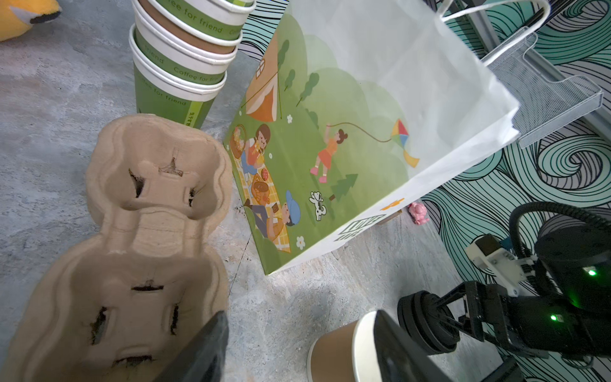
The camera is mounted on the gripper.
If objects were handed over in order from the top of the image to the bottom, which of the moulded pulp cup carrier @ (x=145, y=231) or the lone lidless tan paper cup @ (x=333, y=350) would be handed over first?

the moulded pulp cup carrier

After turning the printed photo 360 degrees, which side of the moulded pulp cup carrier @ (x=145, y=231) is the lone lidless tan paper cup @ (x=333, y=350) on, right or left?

right

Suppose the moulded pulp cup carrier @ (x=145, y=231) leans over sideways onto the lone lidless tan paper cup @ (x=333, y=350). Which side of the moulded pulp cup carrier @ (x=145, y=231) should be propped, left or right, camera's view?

right

